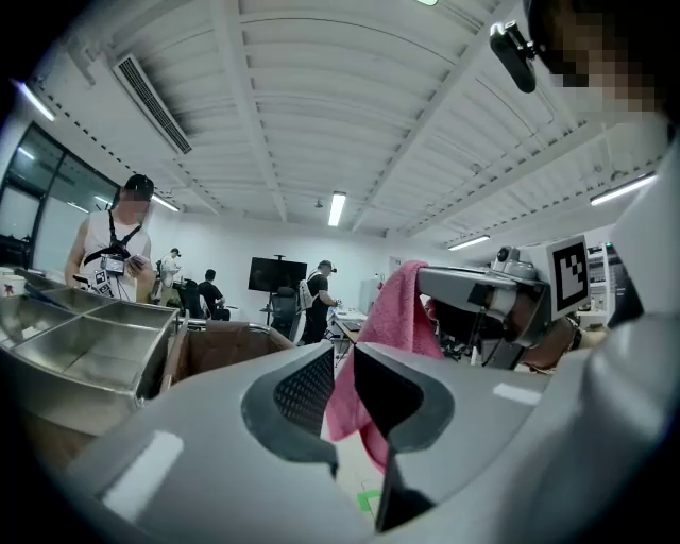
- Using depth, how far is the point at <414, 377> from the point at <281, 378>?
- 0.061 m
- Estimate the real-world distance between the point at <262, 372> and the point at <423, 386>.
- 0.074 m
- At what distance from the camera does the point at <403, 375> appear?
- 0.065 m
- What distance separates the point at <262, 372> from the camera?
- 0.064 m
